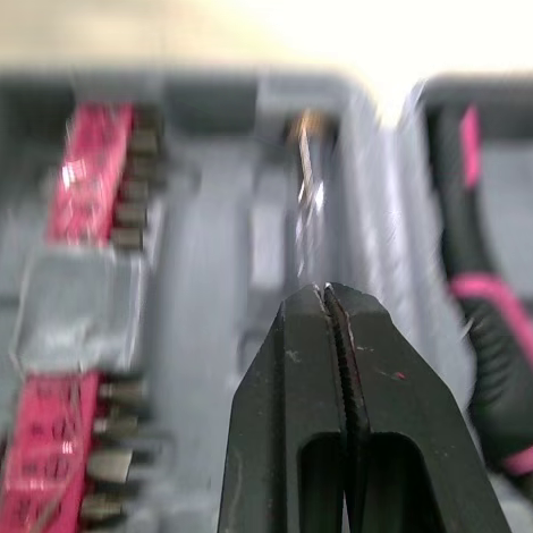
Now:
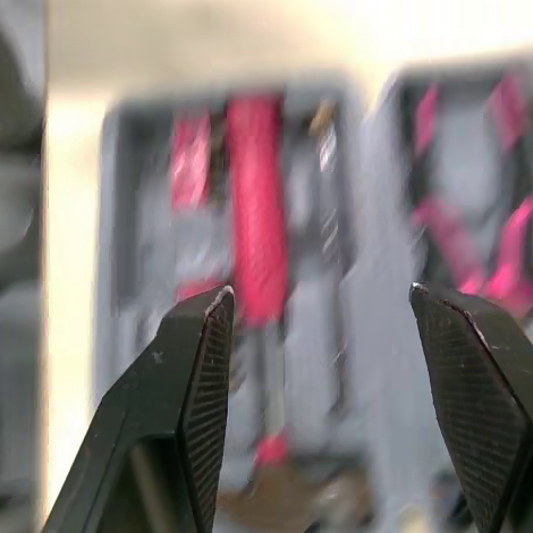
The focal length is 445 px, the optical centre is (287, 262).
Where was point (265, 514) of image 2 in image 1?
out of view
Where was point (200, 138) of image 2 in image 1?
[114, 133]
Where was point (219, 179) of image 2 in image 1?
[136, 201]
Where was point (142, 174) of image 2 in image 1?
[11, 183]
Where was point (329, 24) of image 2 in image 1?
[325, 22]
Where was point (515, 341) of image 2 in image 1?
on the gripper
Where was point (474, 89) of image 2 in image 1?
[531, 118]
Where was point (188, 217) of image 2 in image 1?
[72, 257]
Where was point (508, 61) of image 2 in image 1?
out of view
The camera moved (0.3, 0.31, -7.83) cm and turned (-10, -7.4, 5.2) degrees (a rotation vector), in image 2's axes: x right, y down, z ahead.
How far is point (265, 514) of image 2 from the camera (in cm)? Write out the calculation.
In image 1: out of view, so can't triangulate
Depth: about 16.2 cm
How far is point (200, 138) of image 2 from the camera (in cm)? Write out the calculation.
In image 1: (114, 133)
Lens distortion: small
Without the rotation = (114, 133) rotated by (10, 7.4, -5.2) degrees = (154, 66)
Shift in y = 66 - 138 = -72 px
Pixels from centre = 66 - 262 = -196 px
Depth = (focal length * move down - pixels from centre * move ahead) / shift = (445 * 0.31 - (-196) * (-7.83)) / (-72) = (137.95 - 1534.68) / (-72) = -1396.73 / (-72) = 19.4 cm
